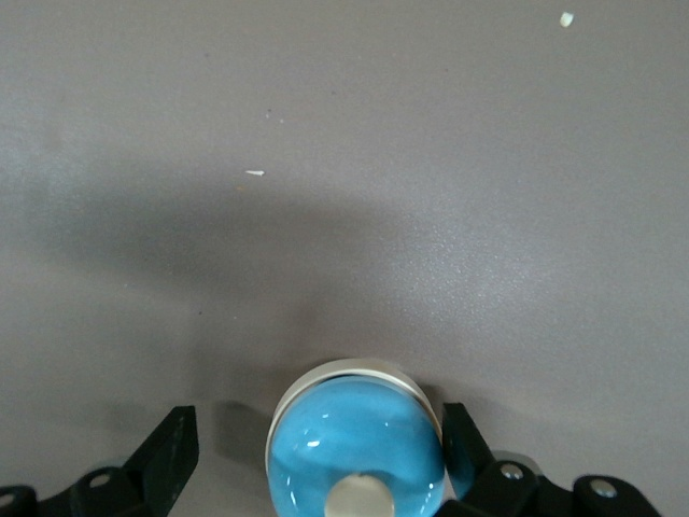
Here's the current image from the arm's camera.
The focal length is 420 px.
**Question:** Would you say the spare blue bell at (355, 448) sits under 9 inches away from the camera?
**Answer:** Yes

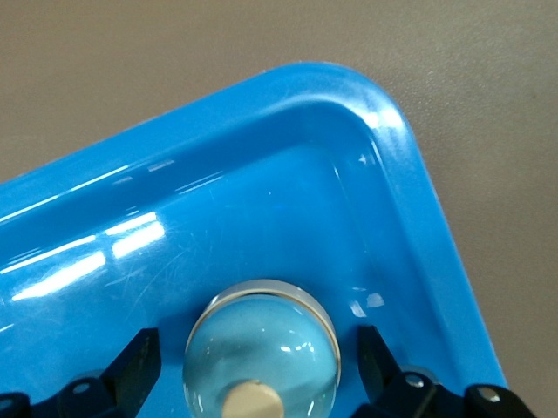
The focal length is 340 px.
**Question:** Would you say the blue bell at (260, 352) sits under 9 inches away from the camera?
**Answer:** Yes

